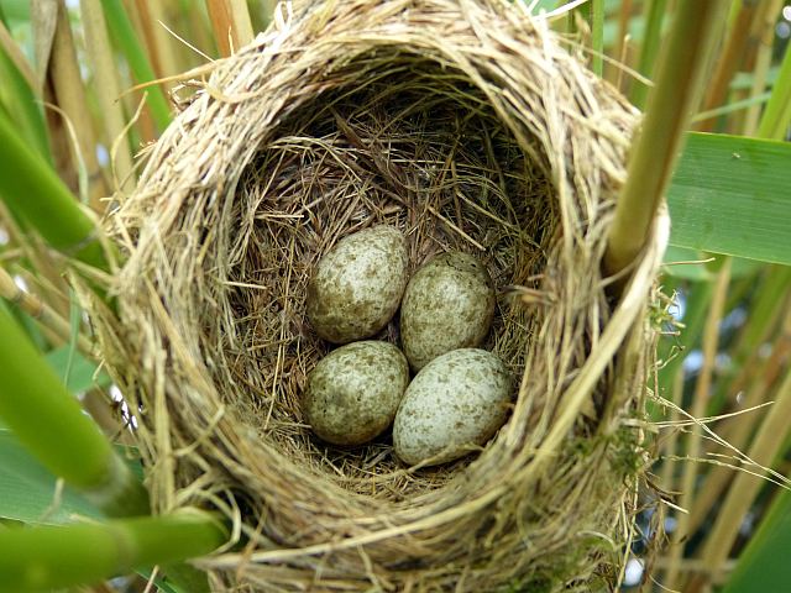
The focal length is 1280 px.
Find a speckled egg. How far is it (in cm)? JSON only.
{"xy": [359, 284], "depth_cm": 19.7}
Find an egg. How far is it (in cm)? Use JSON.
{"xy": [452, 407], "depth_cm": 17.9}
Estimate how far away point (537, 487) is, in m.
0.146
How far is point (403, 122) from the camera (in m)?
0.199
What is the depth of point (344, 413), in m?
0.188
